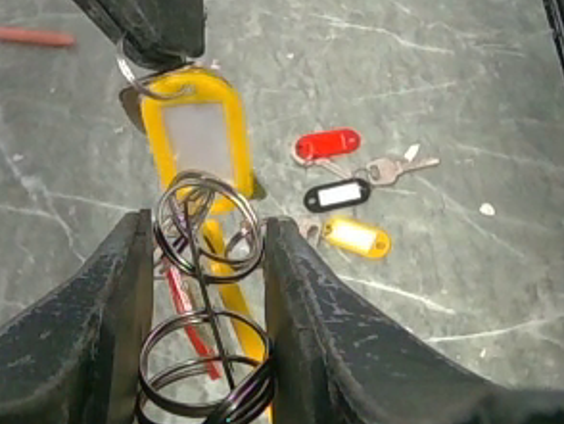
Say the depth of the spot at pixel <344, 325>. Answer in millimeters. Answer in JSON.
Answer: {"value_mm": 95}
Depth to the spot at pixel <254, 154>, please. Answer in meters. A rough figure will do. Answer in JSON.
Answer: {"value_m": 0.59}
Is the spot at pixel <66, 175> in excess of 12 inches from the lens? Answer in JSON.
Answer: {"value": true}
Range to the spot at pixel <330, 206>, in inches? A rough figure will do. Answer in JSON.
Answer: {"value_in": 22}
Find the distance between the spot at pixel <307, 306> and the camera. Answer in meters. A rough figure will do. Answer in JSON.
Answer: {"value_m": 0.10}
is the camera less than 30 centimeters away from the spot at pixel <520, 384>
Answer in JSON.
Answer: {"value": false}
